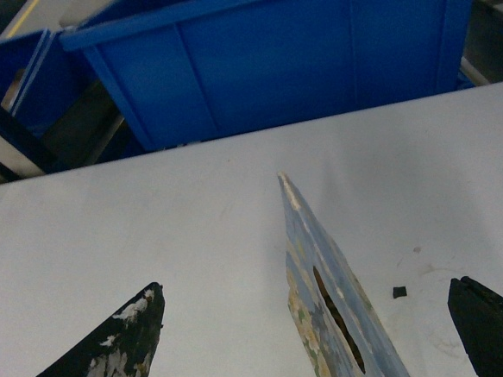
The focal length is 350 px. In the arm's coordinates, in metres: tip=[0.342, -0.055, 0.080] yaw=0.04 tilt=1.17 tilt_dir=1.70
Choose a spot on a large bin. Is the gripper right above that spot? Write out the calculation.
Large bin: pixel (195, 69)
Where the gripper would land: (341, 374)
Offset right in the image ≈ -0.133 m
Offset up in the image ≈ 0.348 m
Image right, in the arm's axes = (cos(yaw), sin(yaw)) = (cos(0.04), sin(0.04)) = (0.999, 0.040)
Image up, in the arm's axes = (-sin(yaw), cos(yaw)) = (-0.040, 0.999)
Move = offset right × image right + offset up × image up = -0.133 × (0.999, 0.040) + 0.348 × (-0.040, 0.999) = (-0.147, 0.342) m
Target = tip + move = (0.342, -0.055) + (-0.147, 0.342) = (0.195, 0.287) m
Distance to move = √((-0.147)² + 0.342²) = 0.372 m
Lined up (within 0.02 m)? 0.372 ≥ 0.02, so no
